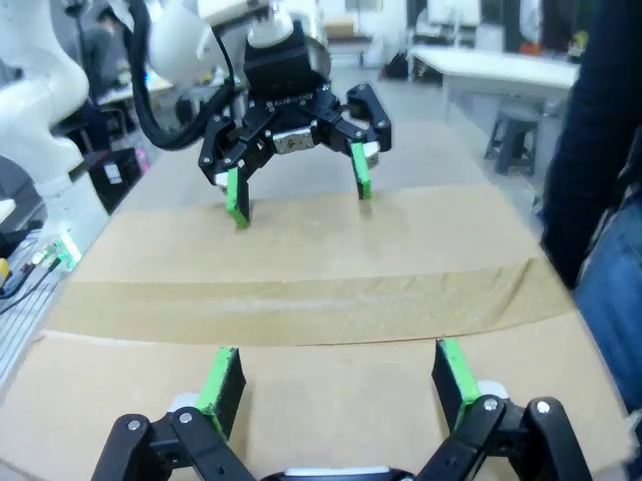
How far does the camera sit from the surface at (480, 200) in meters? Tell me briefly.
Relative to the camera, the surface at (480, 200) sits at a depth of 0.261 meters.

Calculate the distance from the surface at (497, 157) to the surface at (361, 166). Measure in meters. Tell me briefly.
Measured point to point, the surface at (497, 157) and the surface at (361, 166) are 2.497 meters apart.

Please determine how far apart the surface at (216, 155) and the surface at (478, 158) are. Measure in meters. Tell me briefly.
The 3D distance between the surface at (216, 155) and the surface at (478, 158) comes to 2.494 meters.

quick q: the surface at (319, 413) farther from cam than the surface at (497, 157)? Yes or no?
no

